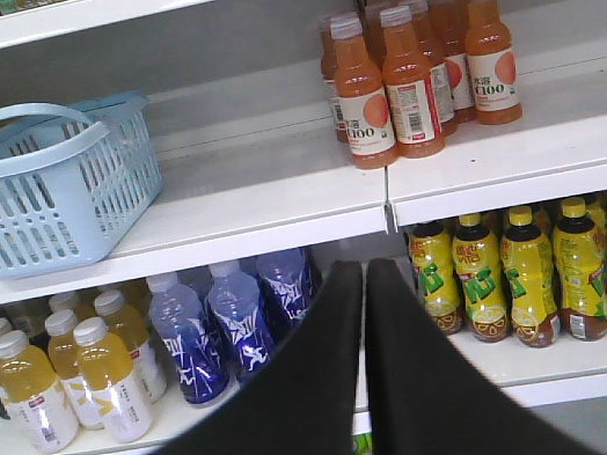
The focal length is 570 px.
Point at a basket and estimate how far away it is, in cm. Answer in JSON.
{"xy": [75, 171], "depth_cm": 65.4}
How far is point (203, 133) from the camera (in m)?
1.008
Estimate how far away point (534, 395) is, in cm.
75.8
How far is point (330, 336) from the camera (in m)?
0.086
